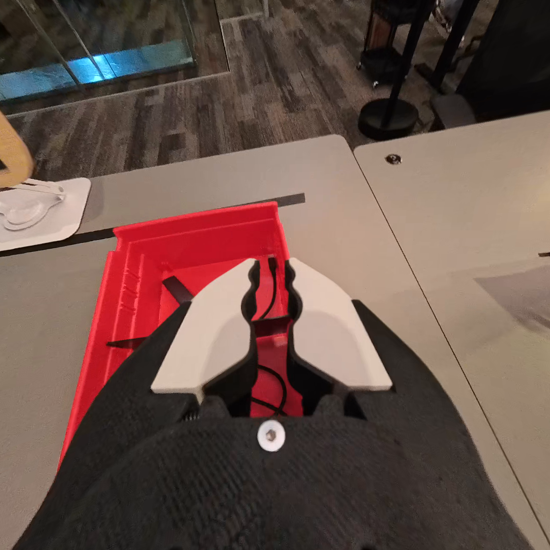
**Question:** i need the depth for the surface at x=402, y=119
Answer in a sentence.
**Answer:** Along the camera's viewing axis, the surface at x=402, y=119 is 60.3 inches out.

**Question:** What's the difference between how far the surface at x=107, y=1 is and how far the red bin at x=193, y=229 is from the camera? Answer in a sentence.
**Answer:** Seen from the camera, the surface at x=107, y=1 lies further off than the red bin at x=193, y=229 by about 129.7 inches.

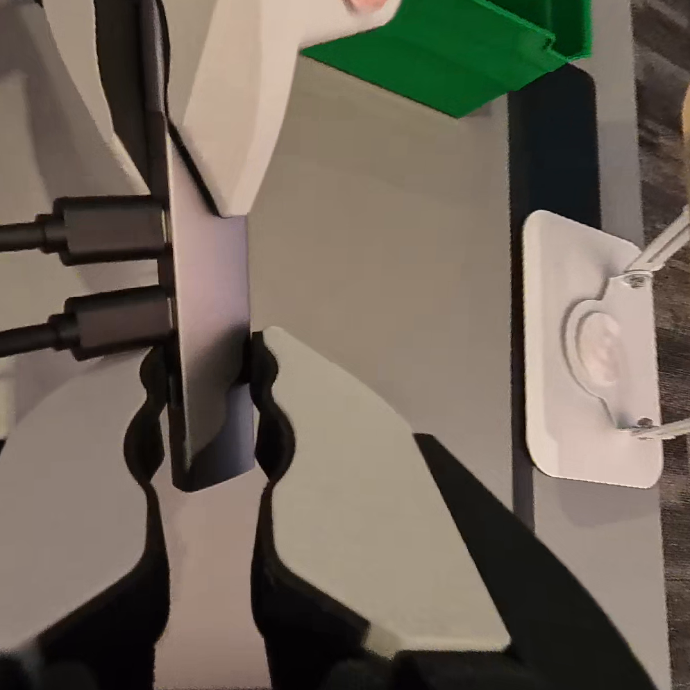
**Question:** i need the depth for the hub at x=211, y=353
Answer in a sentence.
**Answer:** Along the camera's viewing axis, the hub at x=211, y=353 is 4.8 inches out.

